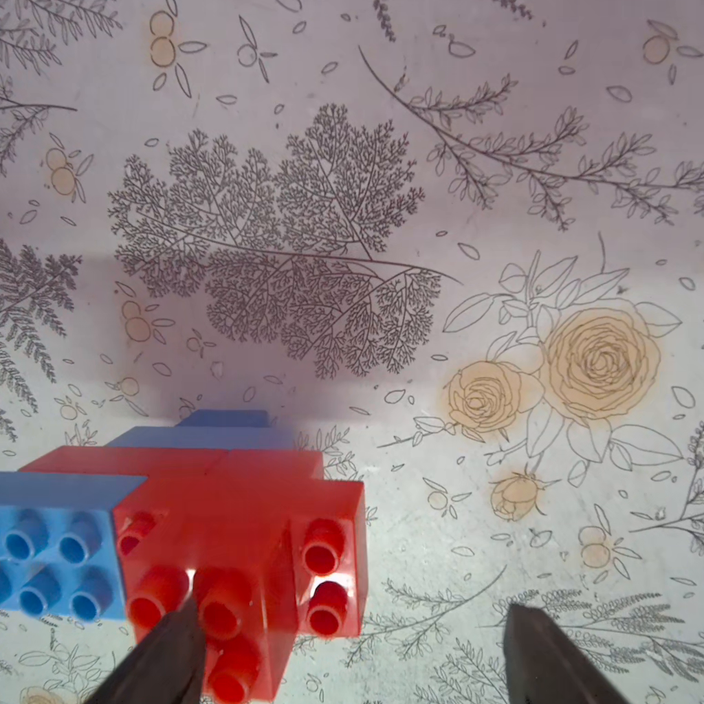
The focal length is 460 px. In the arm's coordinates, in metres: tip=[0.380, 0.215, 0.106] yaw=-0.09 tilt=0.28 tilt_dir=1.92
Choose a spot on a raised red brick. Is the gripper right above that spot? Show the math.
Raised red brick: at (249, 645)
Going straight down, the gripper lands at: (392, 463)
Gap right in the image ≈ -0.026 m
Gap up in the image ≈ 0.000 m
Image right, in the arm's axes = (cos(yaw), sin(yaw)) = (cos(-0.09), sin(-0.09)) = (0.996, -0.090)
Image up, in the arm's axes = (-sin(yaw), cos(yaw)) = (0.090, 0.996)
Move = gap right × image right + gap up × image up = -0.026 × (0.996, -0.090) + 0.000 × (0.090, 0.996) = (-0.026, 0.002) m
New position = tip + move = (0.380, 0.215) + (-0.026, 0.002) = (0.354, 0.217) m
Length of the move = √((-0.026)² + 0.002²) = 0.026 m
Lined up (within 0.02 m)? 0.026 ≥ 0.02, so no
